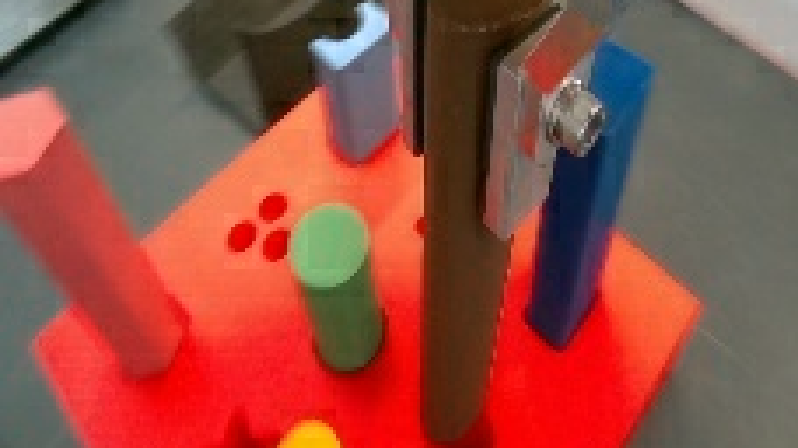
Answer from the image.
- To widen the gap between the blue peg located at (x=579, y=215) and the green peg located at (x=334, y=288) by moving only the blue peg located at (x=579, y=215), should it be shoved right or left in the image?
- Right
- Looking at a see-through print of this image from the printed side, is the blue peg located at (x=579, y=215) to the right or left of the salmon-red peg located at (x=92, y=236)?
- Right
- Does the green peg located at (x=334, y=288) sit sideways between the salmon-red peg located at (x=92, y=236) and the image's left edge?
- No
